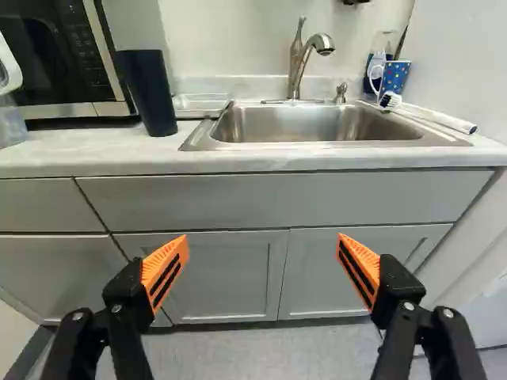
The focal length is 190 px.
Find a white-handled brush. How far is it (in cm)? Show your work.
Pixel: (391, 100)
Endpoints: (382, 98), (473, 133)
Span in pixels = √((473 − 382)² + (133 − 98)²) = 97 px
True span ≈ 27.7 cm
Distance = focal length × true span / span in pixels = 190 × 27.7 / 97 = 54.3 cm
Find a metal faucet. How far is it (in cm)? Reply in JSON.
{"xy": [319, 41], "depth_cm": 53.0}
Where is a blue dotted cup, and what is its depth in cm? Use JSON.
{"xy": [394, 70], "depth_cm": 66.5}
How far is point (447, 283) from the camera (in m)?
0.543
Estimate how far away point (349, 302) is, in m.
0.742
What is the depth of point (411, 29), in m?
0.661
